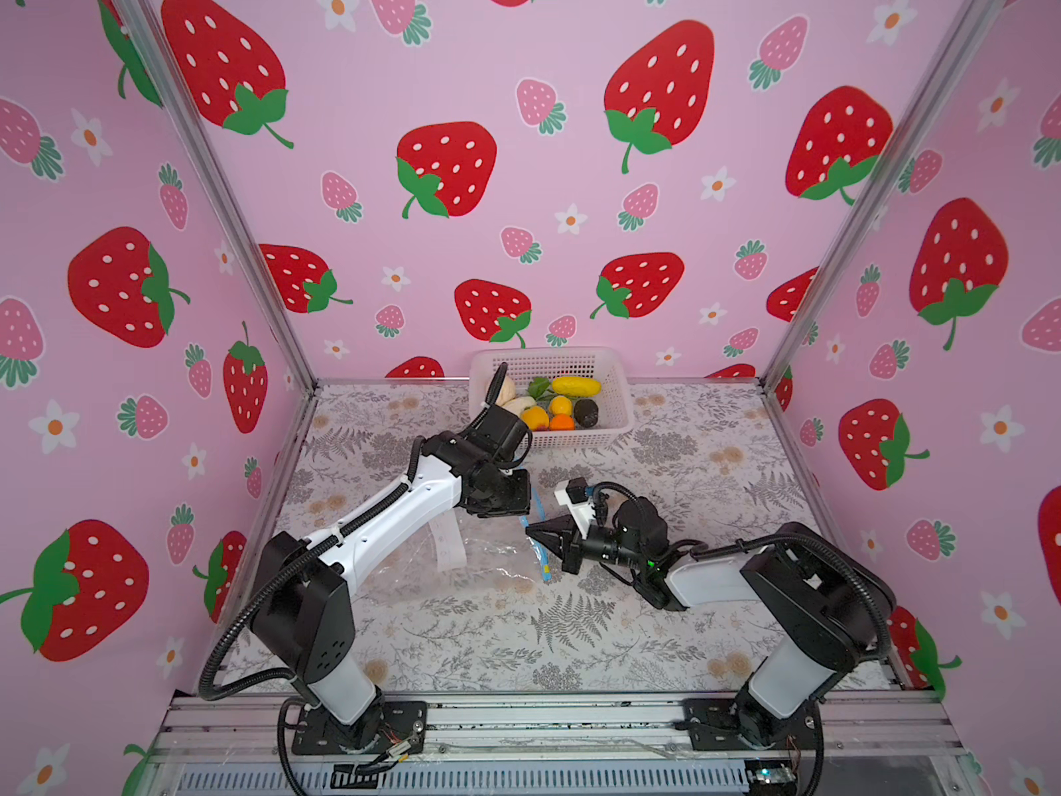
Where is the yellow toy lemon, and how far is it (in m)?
(560, 406), 1.136 m
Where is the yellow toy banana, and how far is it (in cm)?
(570, 386), 116.8 cm
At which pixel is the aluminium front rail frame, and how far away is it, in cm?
(895, 742), 74.2 cm
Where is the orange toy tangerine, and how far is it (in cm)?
(560, 421), 110.8 cm
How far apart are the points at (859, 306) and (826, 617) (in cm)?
75.0
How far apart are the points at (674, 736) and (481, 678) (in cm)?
31.4
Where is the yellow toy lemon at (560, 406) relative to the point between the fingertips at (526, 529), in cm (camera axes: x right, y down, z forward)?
8.8, -22.5, 30.7
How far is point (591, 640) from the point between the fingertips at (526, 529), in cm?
22.9
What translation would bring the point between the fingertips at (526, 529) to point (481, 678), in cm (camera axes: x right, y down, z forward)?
-7.5, 24.4, -2.1
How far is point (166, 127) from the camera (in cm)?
78.3
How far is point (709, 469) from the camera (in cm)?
107.0
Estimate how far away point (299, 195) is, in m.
0.92
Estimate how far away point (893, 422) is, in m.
0.87
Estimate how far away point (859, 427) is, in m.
0.96
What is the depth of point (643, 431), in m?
1.14
